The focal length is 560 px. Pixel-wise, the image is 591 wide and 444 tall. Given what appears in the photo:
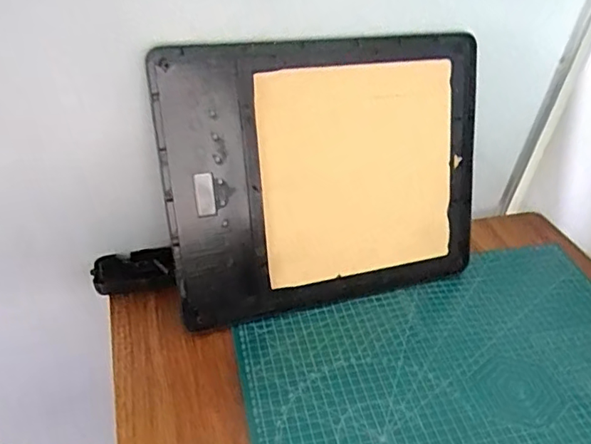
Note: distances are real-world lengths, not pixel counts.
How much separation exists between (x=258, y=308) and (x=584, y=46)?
1.677 ft

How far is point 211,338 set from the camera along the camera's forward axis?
0.588 meters

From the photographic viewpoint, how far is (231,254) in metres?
0.590

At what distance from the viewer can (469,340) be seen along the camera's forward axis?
0.597 m

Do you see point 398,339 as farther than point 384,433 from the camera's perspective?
Yes

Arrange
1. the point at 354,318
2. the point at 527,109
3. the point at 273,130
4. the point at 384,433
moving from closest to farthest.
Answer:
1. the point at 384,433
2. the point at 273,130
3. the point at 354,318
4. the point at 527,109

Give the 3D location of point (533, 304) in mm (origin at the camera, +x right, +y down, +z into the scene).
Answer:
(281, 97, 643)

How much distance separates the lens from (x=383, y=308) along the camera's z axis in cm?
62.6

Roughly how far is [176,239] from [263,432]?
0.208m

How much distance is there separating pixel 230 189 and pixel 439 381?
0.927 feet

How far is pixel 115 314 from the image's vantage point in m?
0.606

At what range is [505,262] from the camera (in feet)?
2.313

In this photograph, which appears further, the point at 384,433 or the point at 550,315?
the point at 550,315

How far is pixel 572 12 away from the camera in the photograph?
648 mm

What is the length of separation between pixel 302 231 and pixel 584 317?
34.2cm

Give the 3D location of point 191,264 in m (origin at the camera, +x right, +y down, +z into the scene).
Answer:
(-0.107, 0.044, 0.584)

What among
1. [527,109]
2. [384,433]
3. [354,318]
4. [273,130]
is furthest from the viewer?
[527,109]

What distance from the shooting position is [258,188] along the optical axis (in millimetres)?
565

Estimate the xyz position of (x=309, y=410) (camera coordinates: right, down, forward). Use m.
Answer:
(0.013, 0.175, 0.515)

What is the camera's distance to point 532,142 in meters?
0.766

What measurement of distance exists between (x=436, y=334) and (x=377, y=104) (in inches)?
10.09

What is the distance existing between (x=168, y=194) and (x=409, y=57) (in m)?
0.294

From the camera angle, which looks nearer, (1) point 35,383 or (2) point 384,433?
(2) point 384,433
